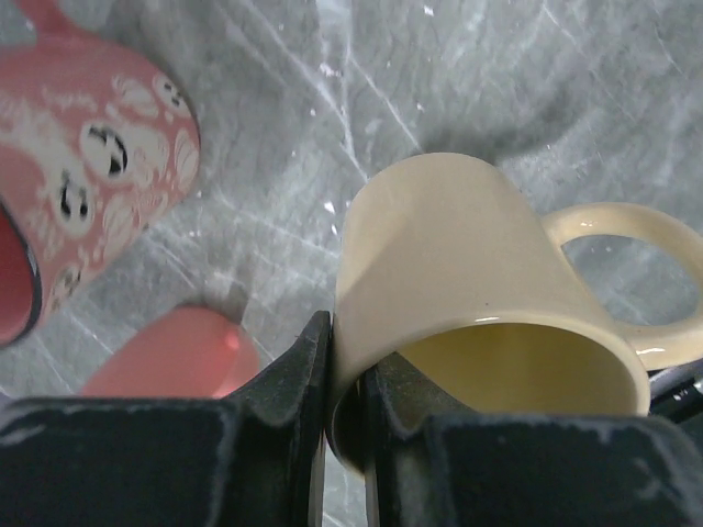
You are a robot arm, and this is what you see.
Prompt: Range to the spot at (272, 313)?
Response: about 27.1 centimetres

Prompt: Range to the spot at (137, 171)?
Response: about 16.2 centimetres

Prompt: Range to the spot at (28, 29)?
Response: about 19.8 centimetres

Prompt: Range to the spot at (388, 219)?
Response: about 13.1 centimetres

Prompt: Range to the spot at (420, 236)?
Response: about 11.5 centimetres

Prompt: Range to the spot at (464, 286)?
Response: about 9.4 centimetres

